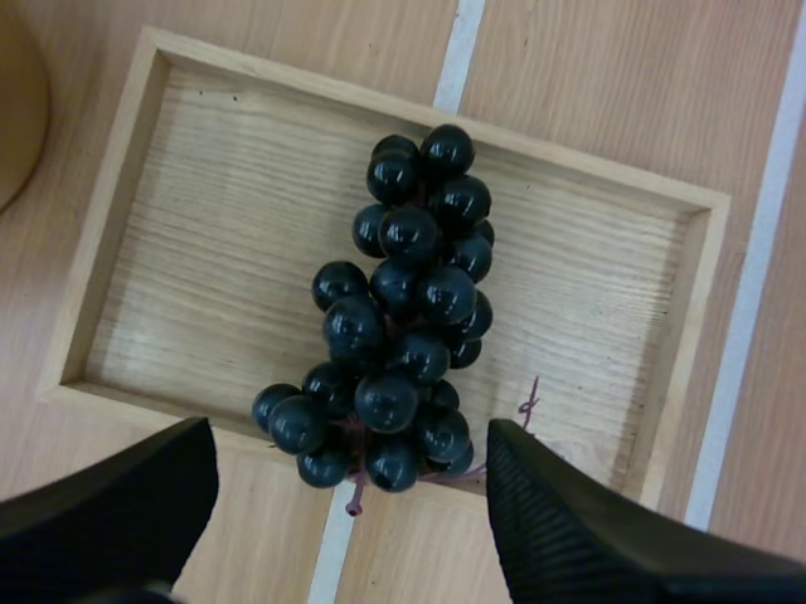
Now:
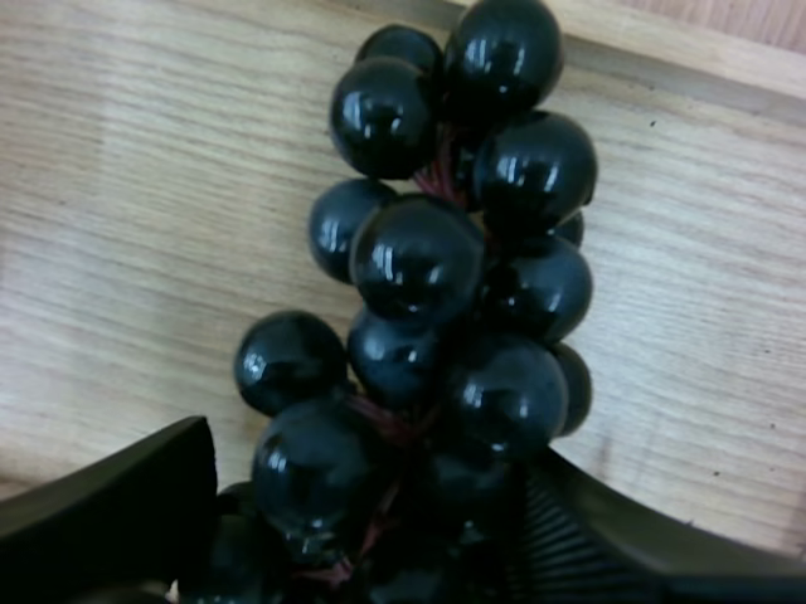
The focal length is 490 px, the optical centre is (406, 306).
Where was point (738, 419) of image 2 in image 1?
[589, 353]
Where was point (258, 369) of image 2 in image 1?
[325, 285]
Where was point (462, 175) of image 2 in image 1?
[430, 204]
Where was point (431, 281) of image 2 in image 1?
[414, 239]
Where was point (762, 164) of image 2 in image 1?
[586, 208]
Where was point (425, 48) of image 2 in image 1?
[410, 146]
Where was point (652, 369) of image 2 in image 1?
[537, 322]
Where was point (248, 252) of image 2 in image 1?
[304, 250]
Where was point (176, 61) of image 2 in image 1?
[272, 146]
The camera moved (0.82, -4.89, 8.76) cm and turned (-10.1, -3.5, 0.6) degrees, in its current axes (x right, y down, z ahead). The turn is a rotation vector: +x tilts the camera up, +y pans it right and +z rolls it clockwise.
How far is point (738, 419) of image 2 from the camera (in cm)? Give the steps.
Match in image 1: (589, 353)
Lens distortion: small
Without the rotation = (589, 353) rotated by (10.1, 3.5, -0.6) degrees = (624, 264)
Shift in y = 264 - 419 = -155 px
Pixels from centre = 264 - 306 = -42 px
Depth = (focal length * move down - pixels from centre * move ahead) / shift = (490 * (-4.89) - (-42) * 8.76) / (-155) = (-2396.1 - (-367.92)) / (-155) = -2028.18 / (-155) = 13.1 cm
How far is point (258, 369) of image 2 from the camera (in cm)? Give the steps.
Match in image 1: (325, 285)
Lens distortion: small
Without the rotation = (325, 285) rotated by (10.1, 3.5, -0.6) degrees = (353, 198)
Shift in y = 198 - 369 = -171 px
Pixels from centre = 198 - 306 = -108 px
Depth = (focal length * move down - pixels from centre * move ahead) / shift = (490 * (-4.89) - (-108) * 8.76) / (-171) = (-2396.1 - (-946.08)) / (-171) = -1450.02 / (-171) = 8.5 cm
